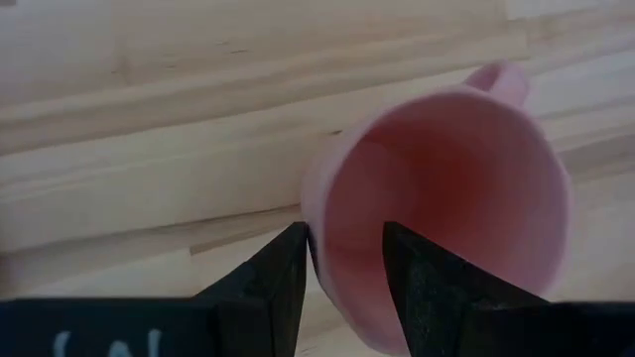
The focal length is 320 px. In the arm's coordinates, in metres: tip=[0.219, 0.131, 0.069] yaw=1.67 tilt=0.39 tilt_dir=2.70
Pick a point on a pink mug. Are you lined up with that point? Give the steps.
Pink mug: pixel (446, 168)
Where the gripper would land: (308, 210)
Error right in the picture ≈ 0.058 m
Error up in the picture ≈ 0.024 m
Picture right, in the arm's axes = (cos(yaw), sin(yaw)) = (cos(1.67), sin(1.67)) = (-0.099, 0.995)
Picture up, in the arm's axes = (-sin(yaw), cos(yaw)) = (-0.995, -0.099)
Move = error right × picture right + error up × picture up = 0.058 × (-0.099, 0.995) + 0.024 × (-0.995, -0.099) = (-0.030, 0.055) m
Target = tip + move = (0.219, 0.131) + (-0.030, 0.055) = (0.189, 0.186) m
Distance to move = √((-0.030)² + 0.055²) = 0.063 m
Lined up (within 0.02 m)? 0.063 ≥ 0.02, so no
